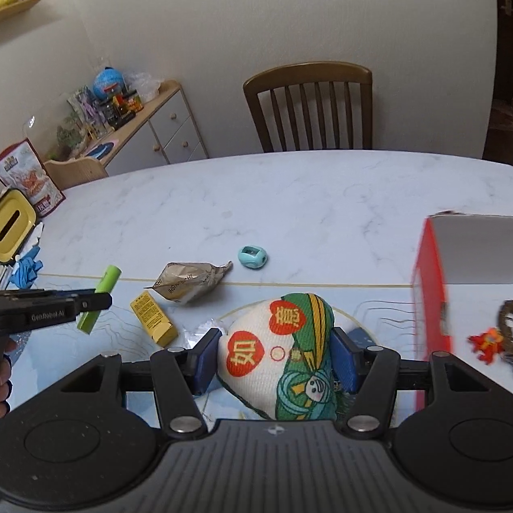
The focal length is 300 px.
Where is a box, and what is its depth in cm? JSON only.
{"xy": [475, 263], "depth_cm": 28.9}
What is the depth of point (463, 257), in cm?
28.6
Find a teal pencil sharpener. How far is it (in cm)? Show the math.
Position in the image: (252, 256)
Edges: (238, 255), (266, 259)
Span in pixels = √((266 − 238)² + (259 − 255)²) = 28 px
Real span ≈ 3.8 cm
Depth = focal length × real span / span in pixels = 300 × 3.8 / 28 = 40.7 cm
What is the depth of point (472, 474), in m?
0.035
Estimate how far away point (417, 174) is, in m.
0.457
